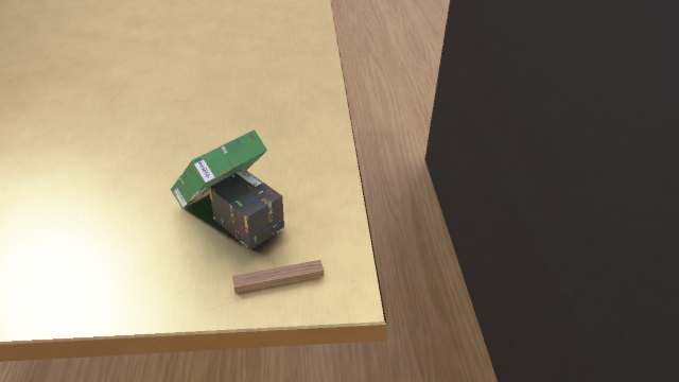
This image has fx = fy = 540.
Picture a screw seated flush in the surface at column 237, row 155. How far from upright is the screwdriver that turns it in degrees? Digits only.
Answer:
40
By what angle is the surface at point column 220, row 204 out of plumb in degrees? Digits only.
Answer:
1
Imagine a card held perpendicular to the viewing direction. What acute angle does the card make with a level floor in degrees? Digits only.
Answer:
50
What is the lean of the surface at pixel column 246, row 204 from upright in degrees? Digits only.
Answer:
90
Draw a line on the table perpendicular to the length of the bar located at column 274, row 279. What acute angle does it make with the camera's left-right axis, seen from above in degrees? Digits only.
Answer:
74
